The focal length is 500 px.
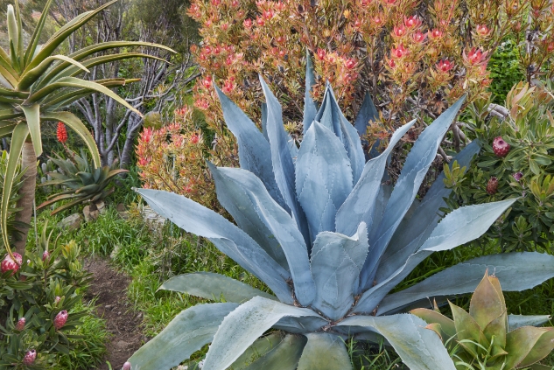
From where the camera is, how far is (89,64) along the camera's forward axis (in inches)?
85.2

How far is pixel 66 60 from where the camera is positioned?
6.37 feet

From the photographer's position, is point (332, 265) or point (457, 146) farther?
point (457, 146)

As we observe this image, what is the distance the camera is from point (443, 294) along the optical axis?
1896mm

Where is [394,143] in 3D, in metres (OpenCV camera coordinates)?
(0.41, -0.15, 1.75)

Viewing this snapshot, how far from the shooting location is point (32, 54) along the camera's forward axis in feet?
7.52

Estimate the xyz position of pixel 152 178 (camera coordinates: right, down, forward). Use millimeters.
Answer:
(-731, -35, 2989)

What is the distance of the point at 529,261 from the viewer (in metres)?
1.84

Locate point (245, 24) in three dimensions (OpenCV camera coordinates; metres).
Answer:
(-0.16, -0.81, 2.58)

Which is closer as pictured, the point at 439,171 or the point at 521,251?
the point at 521,251

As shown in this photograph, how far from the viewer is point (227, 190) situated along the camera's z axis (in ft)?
7.57

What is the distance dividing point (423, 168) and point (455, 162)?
0.63 ft

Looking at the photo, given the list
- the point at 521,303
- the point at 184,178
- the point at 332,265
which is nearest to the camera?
the point at 332,265

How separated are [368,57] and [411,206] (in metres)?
0.71

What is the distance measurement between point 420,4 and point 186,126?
59.6 inches

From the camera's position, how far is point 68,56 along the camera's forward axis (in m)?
2.17

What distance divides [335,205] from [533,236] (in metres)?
0.78

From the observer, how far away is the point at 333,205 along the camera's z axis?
1943 millimetres

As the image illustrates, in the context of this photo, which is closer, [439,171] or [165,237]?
[439,171]

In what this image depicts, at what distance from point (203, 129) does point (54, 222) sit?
160 centimetres

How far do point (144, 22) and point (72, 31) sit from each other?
1880 mm

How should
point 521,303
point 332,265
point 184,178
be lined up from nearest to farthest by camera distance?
point 332,265
point 521,303
point 184,178

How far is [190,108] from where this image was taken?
3.20 m
